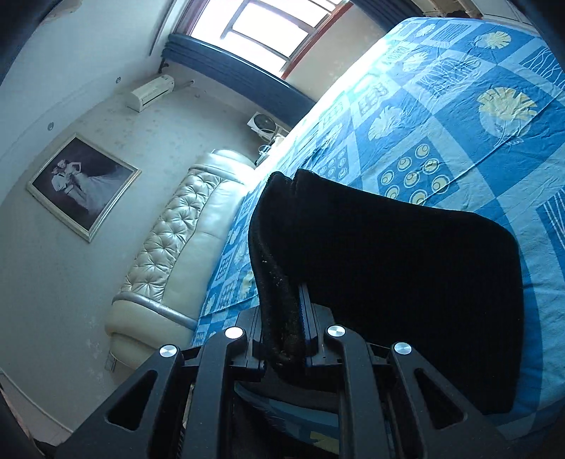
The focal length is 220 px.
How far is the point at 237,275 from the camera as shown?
3.097 ft

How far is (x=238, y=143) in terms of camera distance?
2.445 m

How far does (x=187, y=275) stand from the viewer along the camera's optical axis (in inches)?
49.50

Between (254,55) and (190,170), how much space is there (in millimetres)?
2018

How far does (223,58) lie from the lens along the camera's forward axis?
206.0 centimetres

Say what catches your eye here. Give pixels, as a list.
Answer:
- pants (388,282)

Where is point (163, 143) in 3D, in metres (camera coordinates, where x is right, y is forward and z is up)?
(-1.284, 1.871, 0.983)

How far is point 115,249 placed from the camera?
127.7 centimetres

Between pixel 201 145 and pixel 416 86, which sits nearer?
pixel 416 86

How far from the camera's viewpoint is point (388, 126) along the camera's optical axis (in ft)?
1.433

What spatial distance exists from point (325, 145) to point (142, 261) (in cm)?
129.8

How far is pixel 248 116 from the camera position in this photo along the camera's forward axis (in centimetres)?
277.6

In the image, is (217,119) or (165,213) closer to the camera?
(165,213)

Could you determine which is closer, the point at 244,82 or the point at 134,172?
the point at 134,172

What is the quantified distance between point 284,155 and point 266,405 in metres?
1.283

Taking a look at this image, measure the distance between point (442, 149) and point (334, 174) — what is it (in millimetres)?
342

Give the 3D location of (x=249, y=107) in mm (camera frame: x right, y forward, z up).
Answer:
(-522, 2712, 1868)

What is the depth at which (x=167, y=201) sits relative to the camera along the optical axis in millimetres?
1665
